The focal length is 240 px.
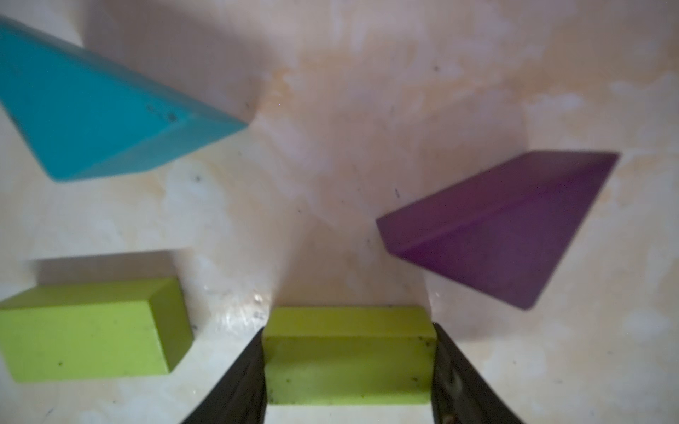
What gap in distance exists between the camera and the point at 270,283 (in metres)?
0.096

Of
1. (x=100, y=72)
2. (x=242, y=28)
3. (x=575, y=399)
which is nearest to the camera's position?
(x=100, y=72)

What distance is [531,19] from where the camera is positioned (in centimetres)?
7.5

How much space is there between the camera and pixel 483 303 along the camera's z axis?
3.82 inches

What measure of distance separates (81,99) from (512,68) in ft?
0.394

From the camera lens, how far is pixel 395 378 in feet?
0.272

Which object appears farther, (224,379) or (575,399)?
(575,399)

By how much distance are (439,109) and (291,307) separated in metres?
0.087

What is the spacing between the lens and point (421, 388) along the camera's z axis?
8.4cm

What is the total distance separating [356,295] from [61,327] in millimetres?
106

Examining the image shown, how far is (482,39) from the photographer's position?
7.6 centimetres

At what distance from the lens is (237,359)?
0.259 feet

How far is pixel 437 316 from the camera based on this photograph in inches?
3.88

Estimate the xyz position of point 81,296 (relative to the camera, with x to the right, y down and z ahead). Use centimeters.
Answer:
(-9.5, 3.0, 8.7)

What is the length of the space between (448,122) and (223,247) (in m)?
0.093

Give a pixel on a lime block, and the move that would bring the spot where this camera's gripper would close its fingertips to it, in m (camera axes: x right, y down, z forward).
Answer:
(349, 366), offset (0.002, 0.000, -0.014)

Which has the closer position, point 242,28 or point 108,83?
point 108,83

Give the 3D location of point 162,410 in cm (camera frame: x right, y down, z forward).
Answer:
(-8.3, 8.7, 11.0)
